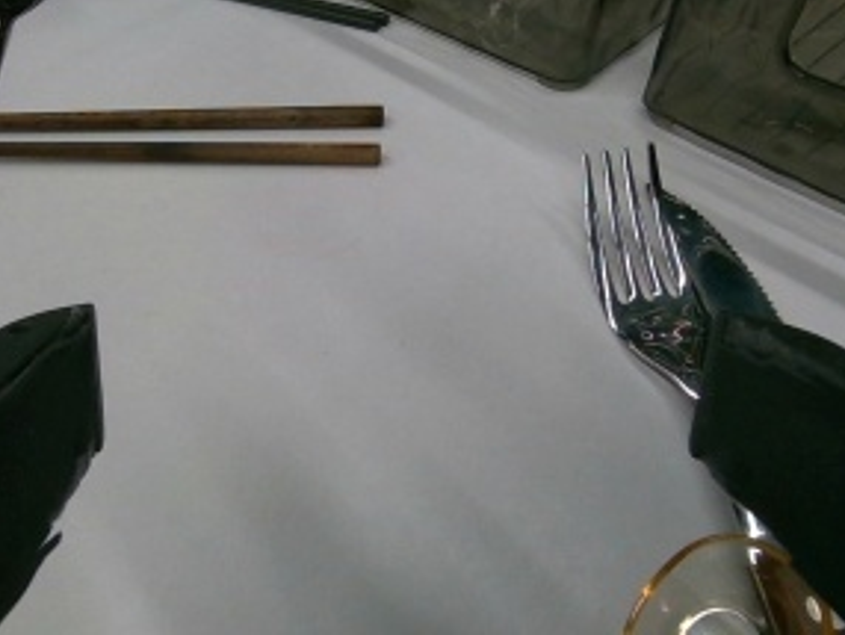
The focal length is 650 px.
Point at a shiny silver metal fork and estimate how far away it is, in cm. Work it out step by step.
Position in the image: (651, 302)
Edges: (599, 290), (680, 263)
Span in pixels = √((680 − 599)² + (290 − 263)²) = 85 px
True span ≈ 2.3 cm
Depth = focal length × true span ÷ span in pixels = 650 × 2.3 ÷ 85 = 17.6 cm
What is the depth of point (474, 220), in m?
0.191
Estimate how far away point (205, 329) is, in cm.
18.0
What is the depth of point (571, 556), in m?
0.130
